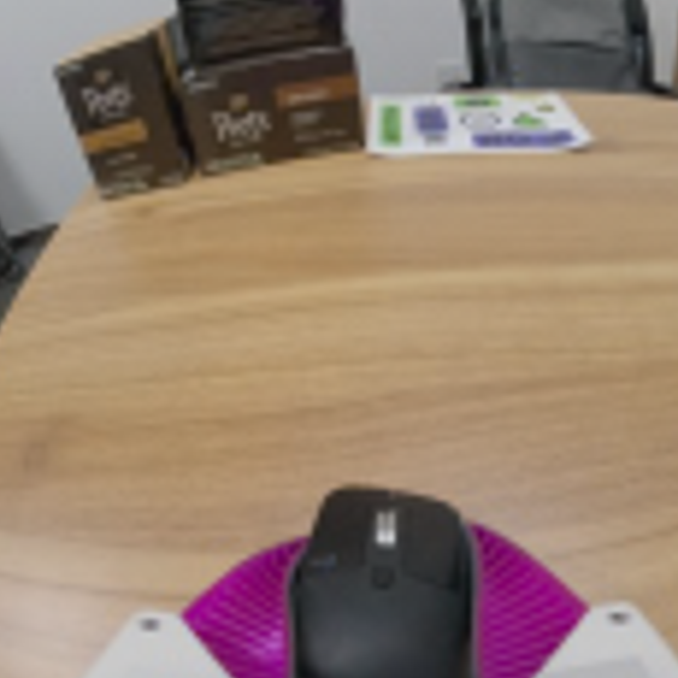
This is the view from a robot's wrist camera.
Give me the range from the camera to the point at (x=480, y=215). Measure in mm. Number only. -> 345
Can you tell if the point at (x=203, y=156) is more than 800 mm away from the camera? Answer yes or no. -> no
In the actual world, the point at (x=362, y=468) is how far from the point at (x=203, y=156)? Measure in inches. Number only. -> 12.7
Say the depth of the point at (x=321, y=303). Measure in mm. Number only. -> 306
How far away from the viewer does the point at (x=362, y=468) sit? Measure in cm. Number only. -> 22.8
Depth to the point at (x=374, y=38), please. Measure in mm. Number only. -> 1395
